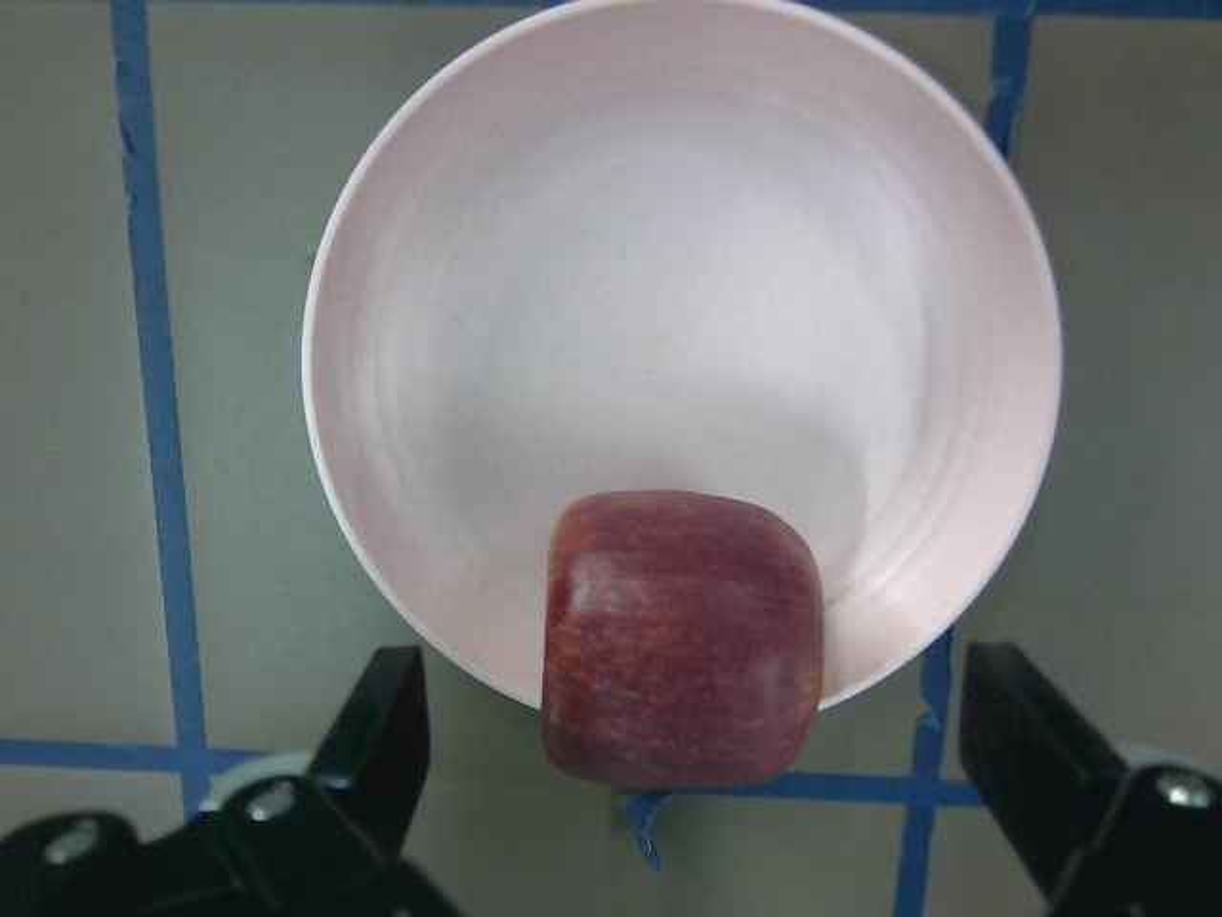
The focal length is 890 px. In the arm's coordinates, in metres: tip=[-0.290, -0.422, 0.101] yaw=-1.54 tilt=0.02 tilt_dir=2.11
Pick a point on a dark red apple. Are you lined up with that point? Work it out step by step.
Dark red apple: pixel (684, 600)
Where the gripper would land: (685, 592)
Error right in the picture ≈ 0.000 m
Error up in the picture ≈ -0.002 m
Picture right, in the arm's axes = (cos(yaw), sin(yaw)) = (cos(-1.54), sin(-1.54)) = (0.031, -1.000)
Picture up, in the arm's axes = (-sin(yaw), cos(yaw)) = (1.000, 0.031)
Move = error right * picture right + error up * picture up = 0.000 * (0.031, -1.000) + (-0.002) * (1.000, 0.031) = (-0.002, 0.000) m
New position = tip + move = (-0.290, -0.422) + (-0.002, 0.000) = (-0.292, -0.422) m
Length of the move = sqrt((-0.002)^2 + 0.000^2) = 0.002 m
Lined up (within 0.02 m)? 0.002 < 0.02, so yes
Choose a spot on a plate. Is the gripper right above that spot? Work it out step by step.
Plate: pixel (669, 243)
Where the gripper would land: (685, 592)
Error right in the picture ≈ -0.003 m
Error up in the picture ≈ 0.076 m
Picture right, in the arm's axes = (cos(yaw), sin(yaw)) = (cos(-1.54), sin(-1.54)) = (0.031, -1.000)
Picture up, in the arm's axes = (-sin(yaw), cos(yaw)) = (1.000, 0.031)
Move = error right * picture right + error up * picture up = -0.003 * (0.031, -1.000) + 0.076 * (1.000, 0.031) = (0.076, 0.005) m
New position = tip + move = (-0.290, -0.422) + (0.076, 0.005) = (-0.214, -0.417) m
Length of the move = sqrt(0.076^2 + 0.005^2) = 0.076 m
Lined up (within 0.02 m)? 0.076 >= 0.02, so no
